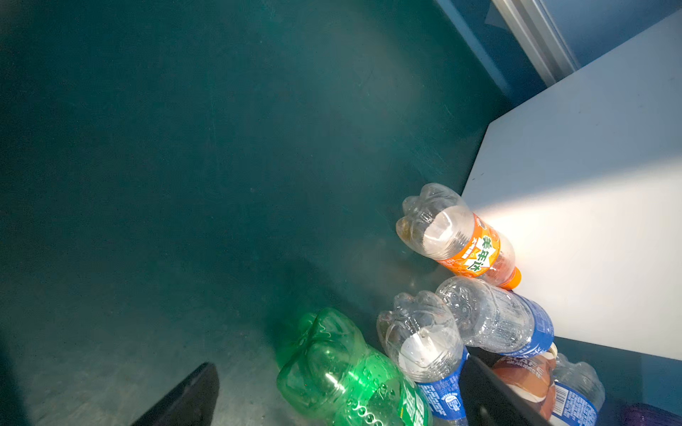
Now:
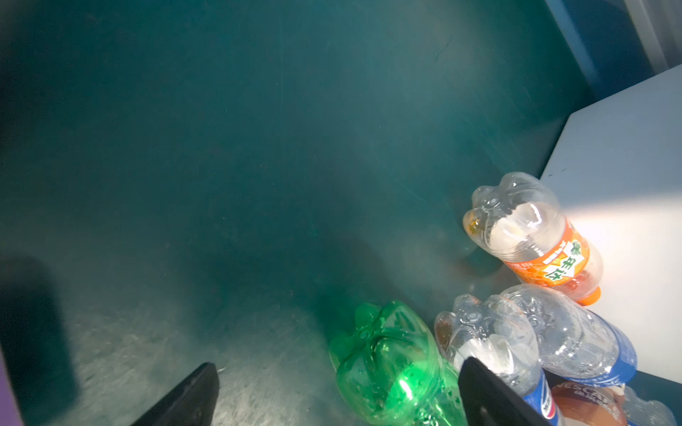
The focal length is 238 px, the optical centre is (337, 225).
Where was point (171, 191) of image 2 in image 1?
[113, 236]
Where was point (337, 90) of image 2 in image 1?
[269, 128]
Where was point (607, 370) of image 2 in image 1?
[528, 340]
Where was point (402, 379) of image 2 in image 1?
[328, 375]
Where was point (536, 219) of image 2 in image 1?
[448, 223]
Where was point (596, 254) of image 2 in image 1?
[508, 245]
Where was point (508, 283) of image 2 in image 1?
[443, 278]
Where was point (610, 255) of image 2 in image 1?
[520, 243]
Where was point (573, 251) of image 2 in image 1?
[485, 245]
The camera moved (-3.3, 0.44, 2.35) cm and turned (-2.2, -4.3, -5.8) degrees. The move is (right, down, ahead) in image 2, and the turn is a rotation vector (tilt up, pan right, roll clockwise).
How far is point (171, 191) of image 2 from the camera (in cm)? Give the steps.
In image 1: (113, 236)
Lens distortion: small
Corrected for the turn = (113, 236) rotated by (2.2, 4.3, 5.8) degrees = (145, 206)
Shift in x = 145 - 171 = -26 px
Pixels from centre = 145 - 337 = -192 px
Depth = (focal length × move right - pixels from centre × move ahead) / shift = (238 × (-3.3) - (-192) × 2.35) / (-26) = (-785.4 - (-451.2)) / (-26) = -334.2 / (-26) = 12.9 cm
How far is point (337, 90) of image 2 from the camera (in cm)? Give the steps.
In image 1: (269, 128)
Lens distortion: small, but non-square pixels can throw off triangulation
Depth by eye ≈ 17.1 cm
